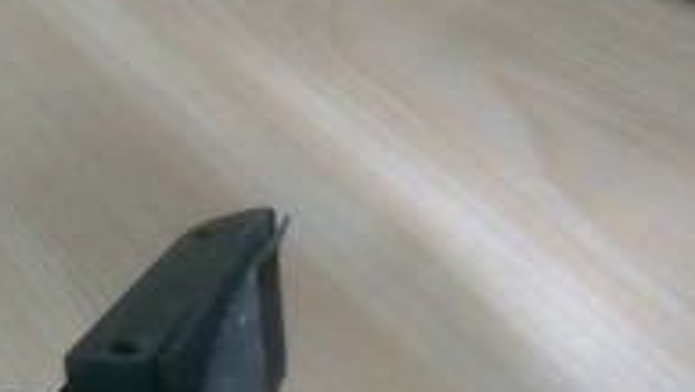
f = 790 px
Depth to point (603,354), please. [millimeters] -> 151 mm
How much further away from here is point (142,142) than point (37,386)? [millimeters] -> 43 mm
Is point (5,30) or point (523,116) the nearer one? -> point (523,116)
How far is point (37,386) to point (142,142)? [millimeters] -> 73 mm
